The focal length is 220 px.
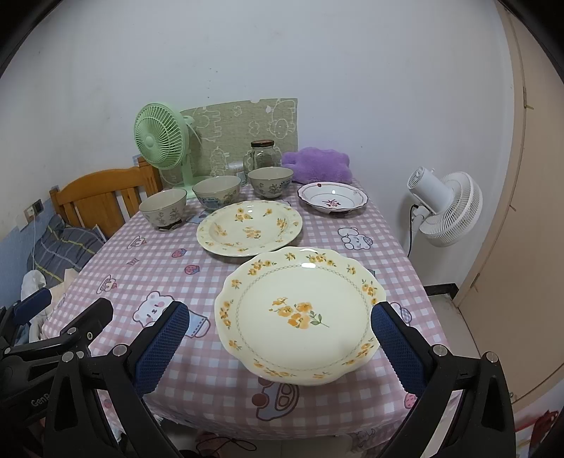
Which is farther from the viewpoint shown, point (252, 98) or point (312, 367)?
point (252, 98)

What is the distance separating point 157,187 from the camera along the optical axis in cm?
77.0

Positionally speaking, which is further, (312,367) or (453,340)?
(453,340)

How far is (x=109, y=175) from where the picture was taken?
73.2 cm

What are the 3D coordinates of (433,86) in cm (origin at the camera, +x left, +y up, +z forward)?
(-58.0, 58.5, 50.3)

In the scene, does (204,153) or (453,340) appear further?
(453,340)

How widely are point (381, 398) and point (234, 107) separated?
820 mm

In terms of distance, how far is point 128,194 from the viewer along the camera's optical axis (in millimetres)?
791

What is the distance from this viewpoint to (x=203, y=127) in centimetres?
66.8

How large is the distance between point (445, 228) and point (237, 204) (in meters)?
0.616

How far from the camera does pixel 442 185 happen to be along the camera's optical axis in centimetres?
54.6

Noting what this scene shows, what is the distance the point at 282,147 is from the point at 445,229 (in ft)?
1.989

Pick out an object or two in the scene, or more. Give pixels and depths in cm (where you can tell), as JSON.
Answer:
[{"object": "counter", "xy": [394, 253], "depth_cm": 37.2}, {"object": "deeper yellow-flowered plate", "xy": [250, 227], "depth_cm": 45.8}, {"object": "green fan", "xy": [161, 144], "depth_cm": 49.3}, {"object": "scalloped plate", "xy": [300, 313], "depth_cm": 27.5}, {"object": "small purple-trimmed dish", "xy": [331, 198], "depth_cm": 56.9}, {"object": "glass jar", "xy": [262, 154]}]

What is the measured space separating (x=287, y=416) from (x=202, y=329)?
0.514ft

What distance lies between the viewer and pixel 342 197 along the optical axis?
569 millimetres

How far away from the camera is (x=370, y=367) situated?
0.205 m

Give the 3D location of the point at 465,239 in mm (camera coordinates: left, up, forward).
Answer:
(-1023, 12, 878)

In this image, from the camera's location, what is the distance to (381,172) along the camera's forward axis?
2.387 feet
